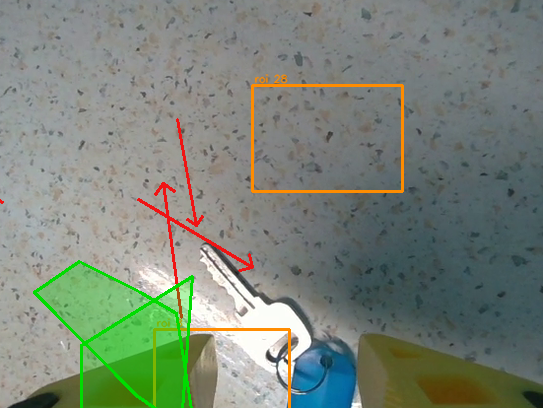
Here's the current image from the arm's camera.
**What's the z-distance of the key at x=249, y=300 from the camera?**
141 millimetres.

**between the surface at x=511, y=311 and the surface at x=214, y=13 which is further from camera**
The surface at x=214, y=13 is farther.

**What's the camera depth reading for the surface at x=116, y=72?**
157 millimetres.

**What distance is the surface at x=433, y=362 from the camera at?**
Roughly 72 millimetres from the viewpoint.

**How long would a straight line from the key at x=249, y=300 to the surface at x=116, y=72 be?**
roughly 105 millimetres

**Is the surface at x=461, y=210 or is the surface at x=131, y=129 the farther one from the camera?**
The surface at x=131, y=129 is farther.

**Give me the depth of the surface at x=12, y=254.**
About 174 millimetres from the camera.

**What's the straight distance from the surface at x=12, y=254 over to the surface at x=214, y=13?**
Around 137 millimetres.

